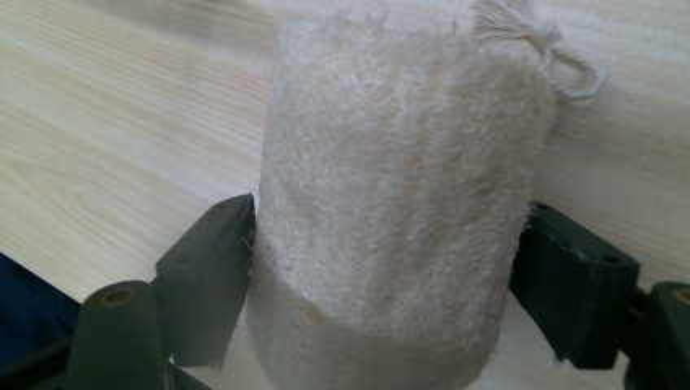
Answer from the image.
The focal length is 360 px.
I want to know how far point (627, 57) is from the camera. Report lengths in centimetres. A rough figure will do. about 9 cm
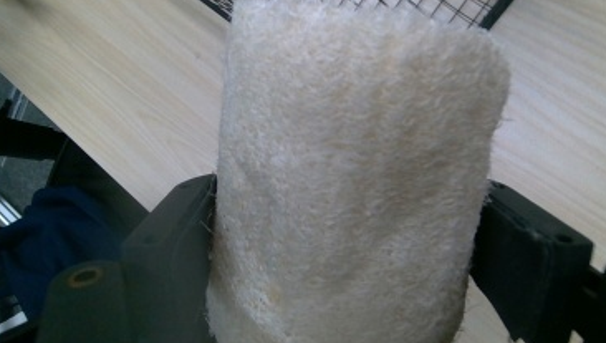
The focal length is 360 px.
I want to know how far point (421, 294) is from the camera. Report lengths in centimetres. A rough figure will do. about 7 cm
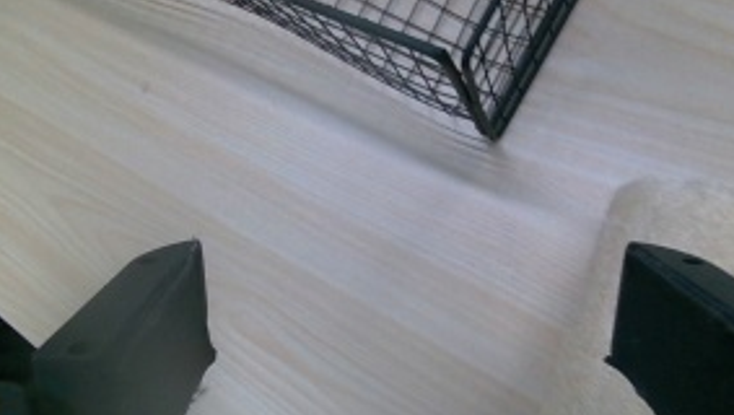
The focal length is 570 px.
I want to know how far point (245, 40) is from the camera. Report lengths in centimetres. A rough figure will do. about 29 cm
